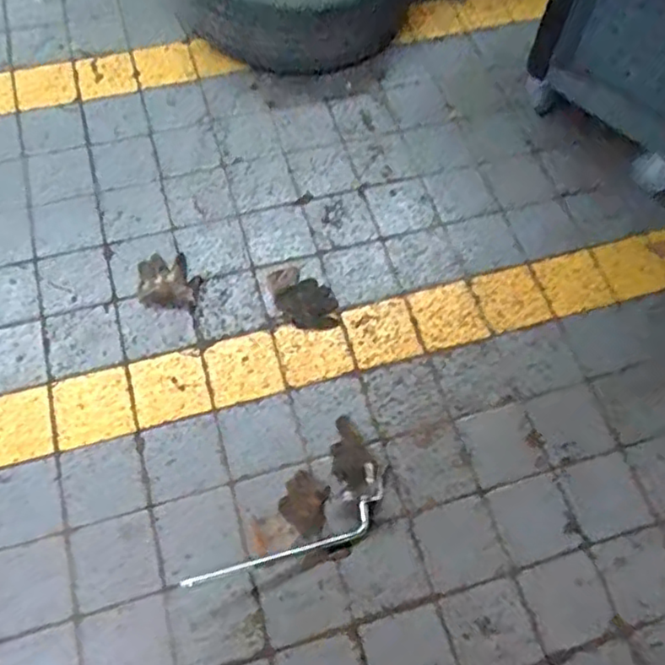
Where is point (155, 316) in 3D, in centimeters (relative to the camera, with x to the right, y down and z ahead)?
(-38.6, -3.6, 143.9)

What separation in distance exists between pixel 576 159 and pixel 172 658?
4.794ft

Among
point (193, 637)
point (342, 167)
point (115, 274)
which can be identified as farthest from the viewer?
point (342, 167)

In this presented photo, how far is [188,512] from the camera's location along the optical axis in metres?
1.252

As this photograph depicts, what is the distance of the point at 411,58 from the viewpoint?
1839 millimetres

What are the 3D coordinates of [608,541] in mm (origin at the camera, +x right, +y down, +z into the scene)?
(531, 401, 1243)

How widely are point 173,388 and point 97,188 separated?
0.603m

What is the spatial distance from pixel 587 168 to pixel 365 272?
660 mm

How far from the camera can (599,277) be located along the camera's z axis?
1.509 meters

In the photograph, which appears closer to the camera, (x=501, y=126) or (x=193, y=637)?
(x=193, y=637)

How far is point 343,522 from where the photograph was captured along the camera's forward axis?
4.059 ft

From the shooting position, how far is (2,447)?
1.312 metres

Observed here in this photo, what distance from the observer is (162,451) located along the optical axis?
1.310m

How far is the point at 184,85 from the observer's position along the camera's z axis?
70.96 inches

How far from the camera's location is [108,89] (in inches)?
71.14

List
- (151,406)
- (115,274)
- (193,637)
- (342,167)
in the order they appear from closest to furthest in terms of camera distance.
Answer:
1. (193,637)
2. (151,406)
3. (115,274)
4. (342,167)

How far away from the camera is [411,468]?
129.7cm

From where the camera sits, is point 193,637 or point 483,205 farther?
point 483,205

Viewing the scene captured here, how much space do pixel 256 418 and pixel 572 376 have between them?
0.677 m

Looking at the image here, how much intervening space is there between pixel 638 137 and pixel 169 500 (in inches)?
52.01

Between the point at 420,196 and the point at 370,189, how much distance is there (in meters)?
0.125

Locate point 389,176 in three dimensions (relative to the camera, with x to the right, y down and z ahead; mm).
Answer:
(144, -394, 1653)

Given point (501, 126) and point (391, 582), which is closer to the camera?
point (391, 582)
